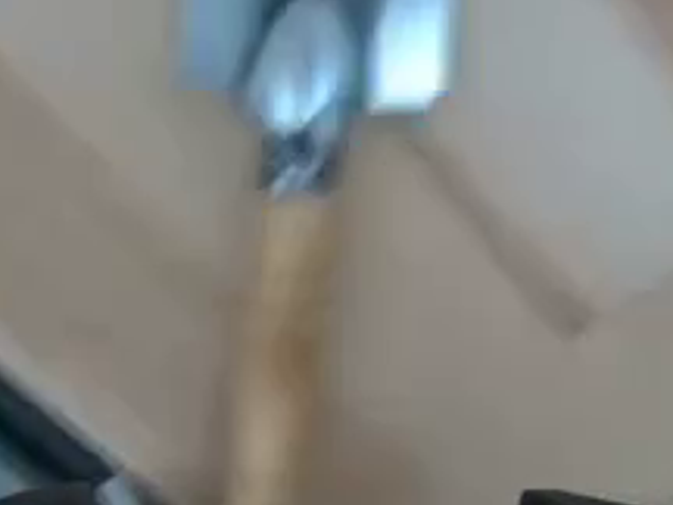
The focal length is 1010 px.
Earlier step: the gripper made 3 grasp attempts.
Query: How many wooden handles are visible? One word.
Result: One
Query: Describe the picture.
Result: A blurry close-up shows a tool with a shiny metal head and a light wooden handle against a plain surface.
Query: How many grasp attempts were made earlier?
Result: The gripper made 3 grasp attempts.
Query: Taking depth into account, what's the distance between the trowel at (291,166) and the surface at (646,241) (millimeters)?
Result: 70
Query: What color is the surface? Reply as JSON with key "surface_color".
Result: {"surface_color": "beige"}
